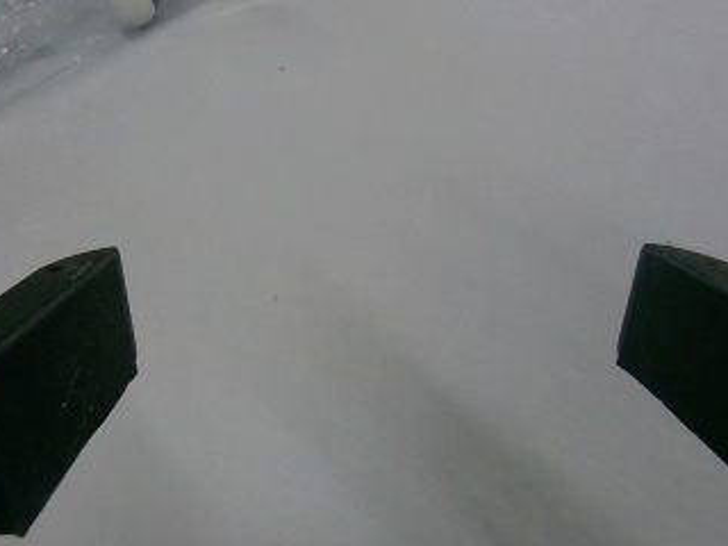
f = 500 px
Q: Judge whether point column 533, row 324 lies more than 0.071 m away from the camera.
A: yes
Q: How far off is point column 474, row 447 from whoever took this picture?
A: 0.146 m
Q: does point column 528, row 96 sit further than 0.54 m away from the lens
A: no
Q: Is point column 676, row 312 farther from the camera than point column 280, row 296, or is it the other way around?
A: point column 280, row 296
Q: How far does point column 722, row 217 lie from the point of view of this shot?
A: 0.183 m
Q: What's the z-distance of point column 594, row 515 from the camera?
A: 0.133 m
